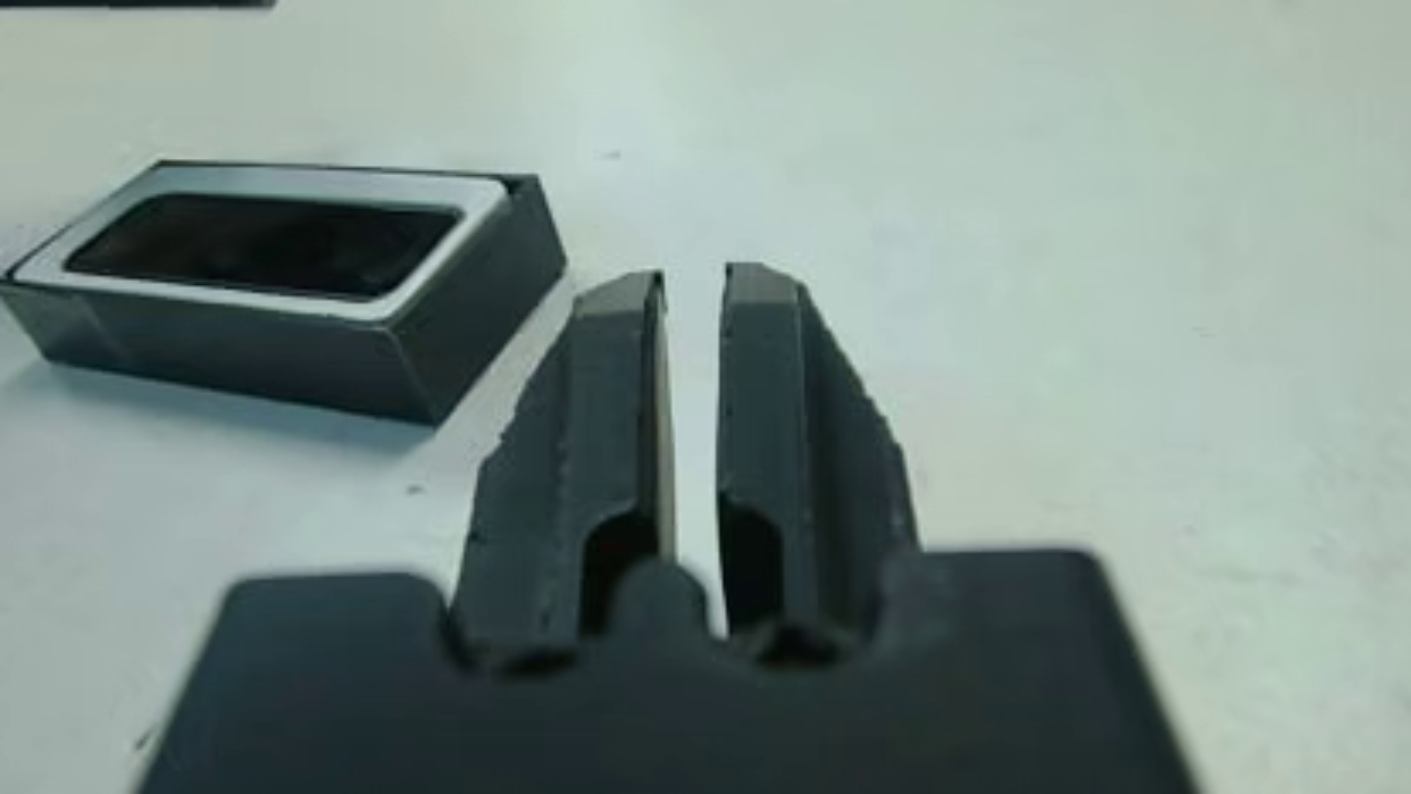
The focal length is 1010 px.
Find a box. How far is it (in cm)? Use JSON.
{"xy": [281, 342], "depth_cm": 17.5}
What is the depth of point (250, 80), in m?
0.338
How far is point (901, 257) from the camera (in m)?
0.183
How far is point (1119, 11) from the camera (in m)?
0.245
